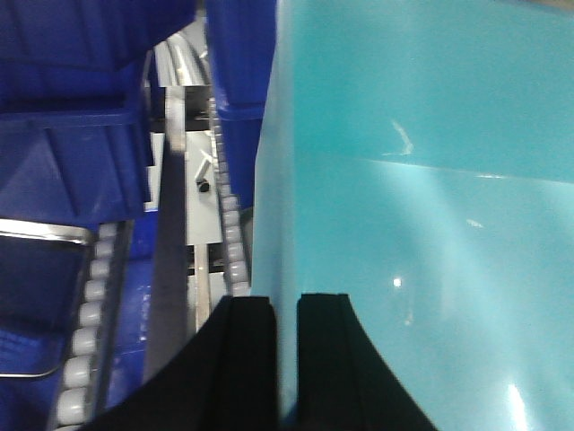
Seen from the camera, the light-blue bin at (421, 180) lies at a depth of 242 mm.
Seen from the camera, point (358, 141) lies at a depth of 241 mm.
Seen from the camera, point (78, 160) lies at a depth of 554 mm.
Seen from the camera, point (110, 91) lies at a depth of 555 mm.
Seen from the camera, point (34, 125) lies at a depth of 507 mm.
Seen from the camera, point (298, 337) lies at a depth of 93 mm.
